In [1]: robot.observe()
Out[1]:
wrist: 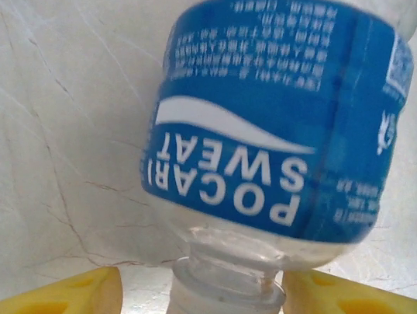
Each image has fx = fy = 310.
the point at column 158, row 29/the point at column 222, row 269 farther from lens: point at column 158, row 29
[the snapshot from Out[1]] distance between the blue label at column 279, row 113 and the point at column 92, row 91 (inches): 2.7
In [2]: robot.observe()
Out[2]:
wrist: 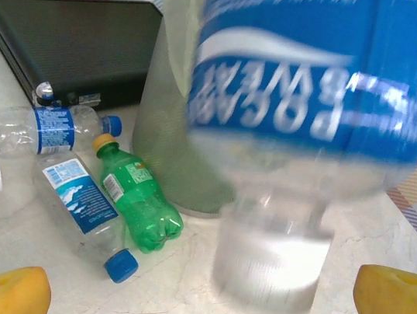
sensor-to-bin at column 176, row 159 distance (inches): 13.7
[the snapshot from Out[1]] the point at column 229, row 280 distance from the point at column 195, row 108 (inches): 1.6
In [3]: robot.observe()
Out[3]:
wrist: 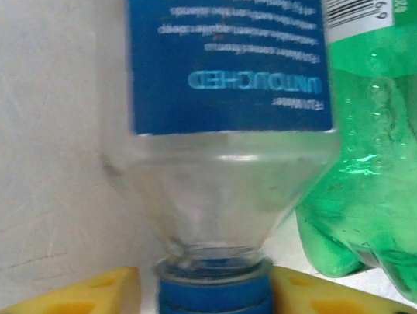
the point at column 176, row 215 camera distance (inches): 2.5
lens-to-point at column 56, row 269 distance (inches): 3.6
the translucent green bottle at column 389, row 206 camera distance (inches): 3.2
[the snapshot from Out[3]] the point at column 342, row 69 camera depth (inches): 3.2
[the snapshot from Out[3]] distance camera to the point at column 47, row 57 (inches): 3.7
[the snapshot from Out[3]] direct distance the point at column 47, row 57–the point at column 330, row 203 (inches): 3.8
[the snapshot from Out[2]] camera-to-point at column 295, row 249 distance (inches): 3.6
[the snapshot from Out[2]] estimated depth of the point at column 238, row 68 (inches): 3.0
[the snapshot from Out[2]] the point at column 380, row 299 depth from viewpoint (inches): 3.2
